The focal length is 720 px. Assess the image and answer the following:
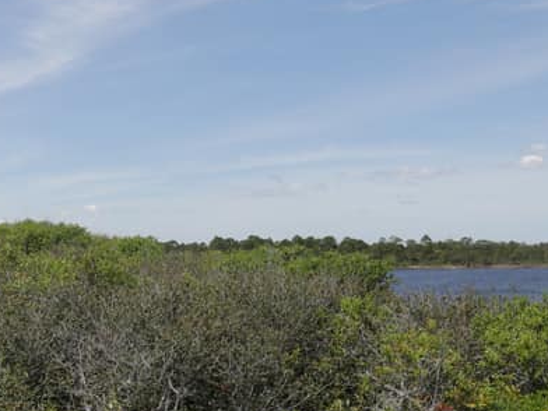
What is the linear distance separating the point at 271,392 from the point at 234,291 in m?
2.77

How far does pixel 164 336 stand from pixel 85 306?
1650mm

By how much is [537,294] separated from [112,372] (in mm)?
7184

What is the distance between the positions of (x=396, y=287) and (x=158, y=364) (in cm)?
690

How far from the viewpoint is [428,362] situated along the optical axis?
785 cm

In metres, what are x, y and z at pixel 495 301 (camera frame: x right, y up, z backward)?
(3.10, -1.41, -10.81)

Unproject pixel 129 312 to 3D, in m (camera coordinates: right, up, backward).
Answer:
(-1.81, -1.34, -8.78)

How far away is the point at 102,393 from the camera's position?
288 inches

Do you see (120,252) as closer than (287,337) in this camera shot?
No

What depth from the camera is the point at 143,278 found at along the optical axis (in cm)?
1128

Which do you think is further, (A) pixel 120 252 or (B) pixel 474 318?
(A) pixel 120 252

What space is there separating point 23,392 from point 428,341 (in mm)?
4390

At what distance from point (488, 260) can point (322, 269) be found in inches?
1331

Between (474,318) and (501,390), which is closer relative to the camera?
(501,390)

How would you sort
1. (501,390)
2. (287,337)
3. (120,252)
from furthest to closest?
(120,252)
(287,337)
(501,390)

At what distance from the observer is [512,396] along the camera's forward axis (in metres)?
7.41

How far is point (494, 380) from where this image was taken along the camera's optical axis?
824 cm

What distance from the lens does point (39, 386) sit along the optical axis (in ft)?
26.1

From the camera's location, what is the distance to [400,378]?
765 cm

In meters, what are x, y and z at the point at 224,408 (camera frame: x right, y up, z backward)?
(-0.56, -2.26, -7.85)

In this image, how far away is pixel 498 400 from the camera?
23.2ft

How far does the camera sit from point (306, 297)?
10494mm

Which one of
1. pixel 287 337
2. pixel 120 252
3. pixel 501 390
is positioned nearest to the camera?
pixel 501 390
